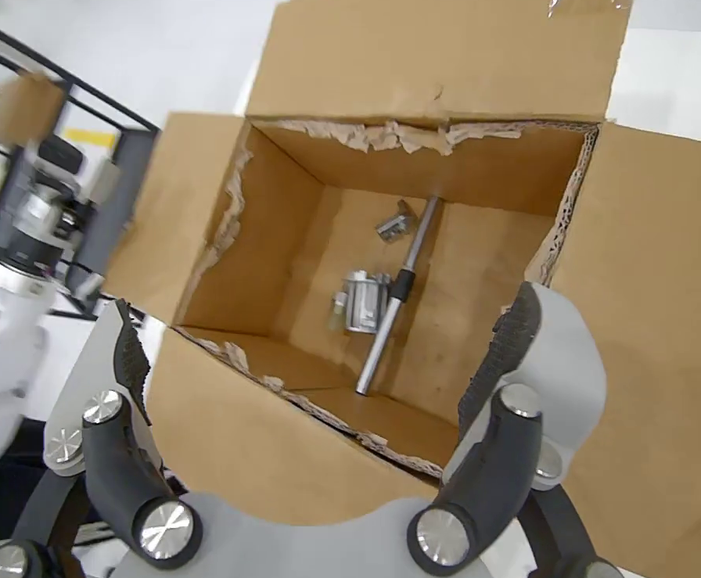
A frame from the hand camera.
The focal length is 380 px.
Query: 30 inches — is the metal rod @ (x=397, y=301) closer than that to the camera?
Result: Yes.
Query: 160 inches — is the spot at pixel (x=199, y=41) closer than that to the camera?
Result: Yes.
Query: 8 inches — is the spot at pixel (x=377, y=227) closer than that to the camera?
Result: No.
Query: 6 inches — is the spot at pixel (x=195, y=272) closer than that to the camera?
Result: No.
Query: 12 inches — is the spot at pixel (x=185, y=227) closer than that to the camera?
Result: No.
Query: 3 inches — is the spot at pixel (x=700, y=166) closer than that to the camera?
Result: No.
